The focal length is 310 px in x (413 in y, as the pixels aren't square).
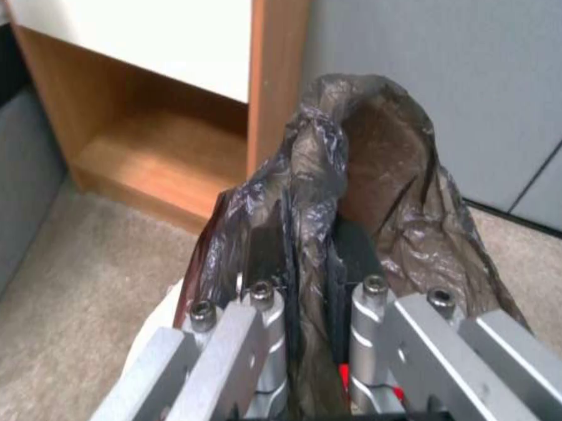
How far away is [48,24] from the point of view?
1.363 ft

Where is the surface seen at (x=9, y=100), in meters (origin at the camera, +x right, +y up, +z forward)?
(-0.453, 0.138, 0.500)

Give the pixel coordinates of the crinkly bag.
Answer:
[362,187]

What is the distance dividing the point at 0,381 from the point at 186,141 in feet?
1.467

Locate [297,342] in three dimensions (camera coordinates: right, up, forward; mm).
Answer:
(6, -34, 106)

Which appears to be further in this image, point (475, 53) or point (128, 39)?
point (475, 53)

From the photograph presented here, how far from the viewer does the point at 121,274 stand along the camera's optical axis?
0.579m

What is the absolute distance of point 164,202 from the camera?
60.8 centimetres

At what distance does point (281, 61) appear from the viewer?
1.535ft

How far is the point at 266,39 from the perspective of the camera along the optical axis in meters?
0.357

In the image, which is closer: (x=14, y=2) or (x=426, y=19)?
(x=14, y=2)

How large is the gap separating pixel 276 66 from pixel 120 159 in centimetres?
39.7

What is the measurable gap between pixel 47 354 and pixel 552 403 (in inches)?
24.39

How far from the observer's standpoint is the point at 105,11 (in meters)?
0.373

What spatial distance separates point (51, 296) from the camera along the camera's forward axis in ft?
1.750

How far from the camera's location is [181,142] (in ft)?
2.277

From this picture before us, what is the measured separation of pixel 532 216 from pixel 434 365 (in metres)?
0.878

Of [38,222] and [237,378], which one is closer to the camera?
[237,378]
